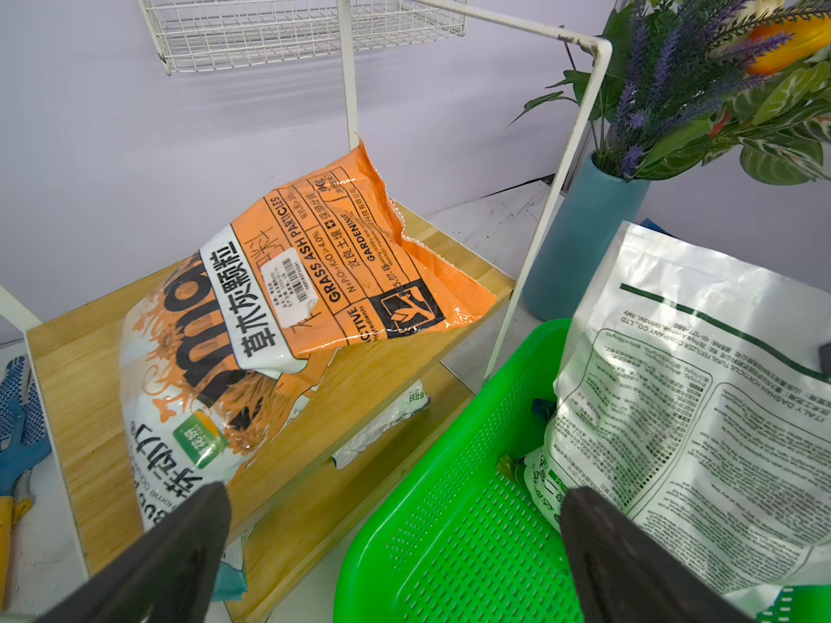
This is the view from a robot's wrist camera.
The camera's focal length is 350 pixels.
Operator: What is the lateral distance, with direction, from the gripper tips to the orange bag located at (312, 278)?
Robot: About 1.6 inches left.
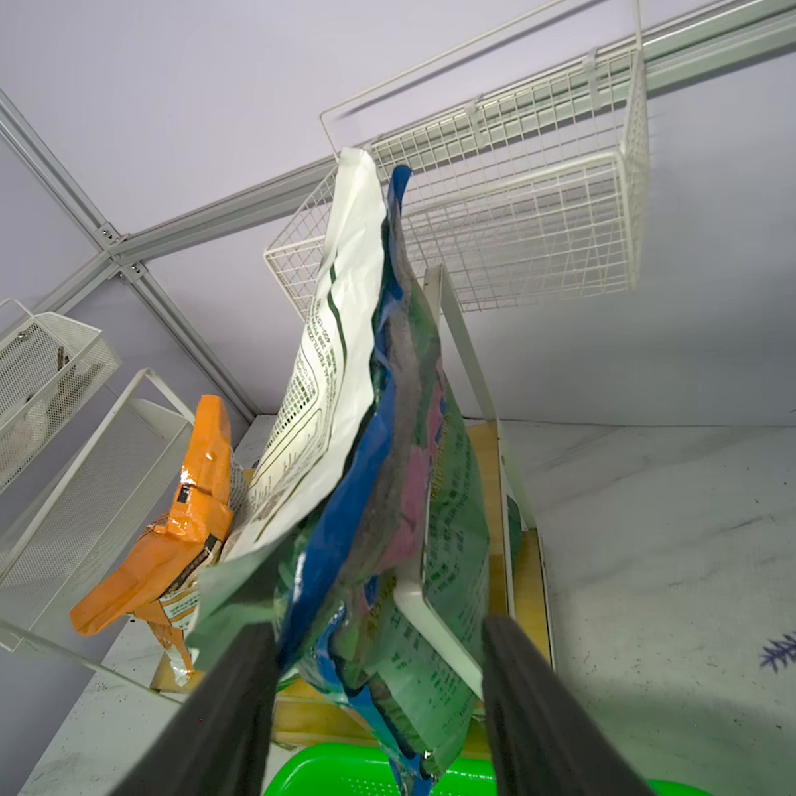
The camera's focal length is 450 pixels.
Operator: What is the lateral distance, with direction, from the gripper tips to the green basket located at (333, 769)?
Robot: About 1.3 inches left.
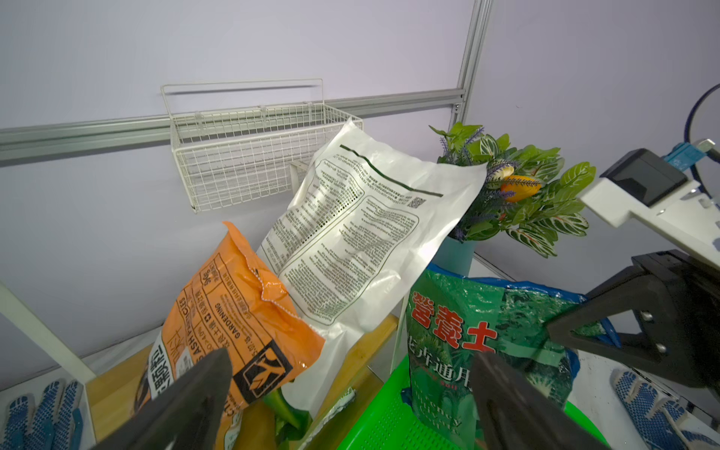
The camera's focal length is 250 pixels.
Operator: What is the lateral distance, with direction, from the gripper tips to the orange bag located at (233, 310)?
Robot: About 3.5 inches left.
